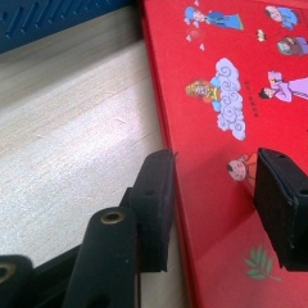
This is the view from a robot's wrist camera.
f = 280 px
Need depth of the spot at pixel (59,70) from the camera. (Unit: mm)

134 millimeters

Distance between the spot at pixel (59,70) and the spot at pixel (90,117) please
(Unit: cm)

2.7 centimeters

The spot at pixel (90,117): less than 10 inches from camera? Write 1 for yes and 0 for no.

1

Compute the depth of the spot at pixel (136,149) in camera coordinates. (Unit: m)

0.129 meters

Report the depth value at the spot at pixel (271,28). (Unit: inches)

6.2 inches

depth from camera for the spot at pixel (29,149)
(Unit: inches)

4.6 inches

